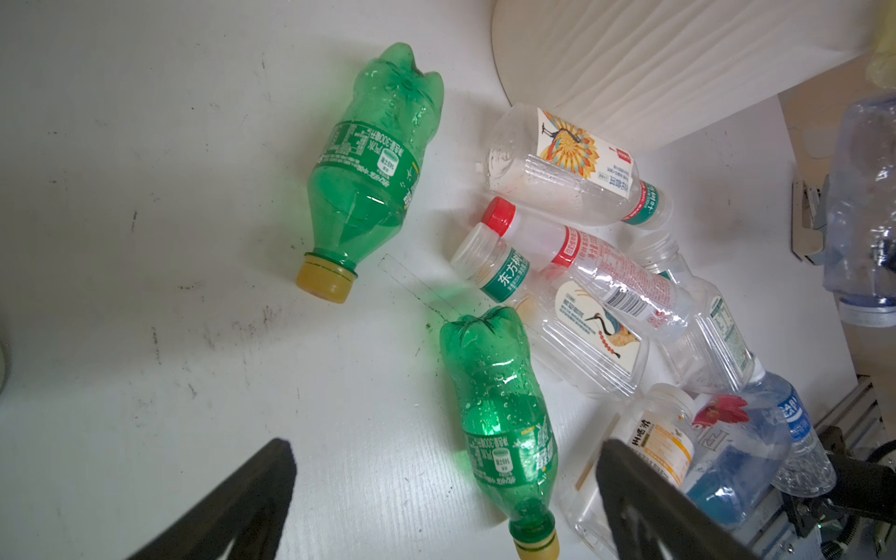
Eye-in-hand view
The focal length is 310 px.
TCP approach offset of the white cap seen at (670, 391) (millimeters) ... 153
axial distance tip to the yellow cap seen at (328, 281) (millimeters) ... 96
offset from gripper axis to the green yellow-capped plastic bottle seen at (362, 181) (millimeters; positive means right and down) ... (-45, -56)
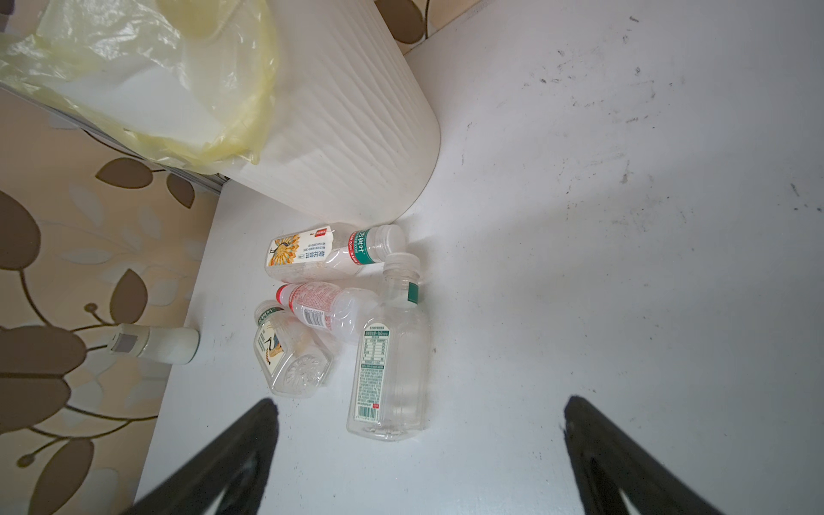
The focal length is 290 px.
TCP approach offset of the white cap seen at (401, 260) (millimeters) ... 207
